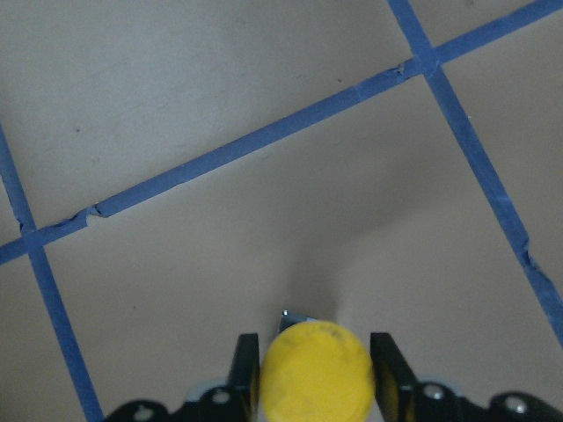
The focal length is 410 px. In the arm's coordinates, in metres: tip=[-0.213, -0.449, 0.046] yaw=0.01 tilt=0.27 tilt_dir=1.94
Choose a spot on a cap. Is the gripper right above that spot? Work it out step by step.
Cap: pixel (316, 373)
Going straight down, the gripper lands at: (313, 358)
Offset right in the image ≈ 0.001 m
Offset up in the image ≈ -0.004 m
Image right, in the arm's axes = (cos(yaw), sin(yaw)) = (cos(0.01), sin(0.01)) = (1.000, 0.010)
Image up, in the arm's axes = (-sin(yaw), cos(yaw)) = (-0.010, 1.000)
Move = offset right × image right + offset up × image up = 0.001 × (1.000, 0.010) + (-0.004) × (-0.010, 1.000) = (0.001, -0.004) m
Target = tip + move = (-0.213, -0.449) + (0.001, -0.004) = (-0.212, -0.453) m
Length of the move = √(0.001² + (-0.004)²) = 0.004 m
Lined up (within 0.02 m)? 0.004 < 0.02, so yes
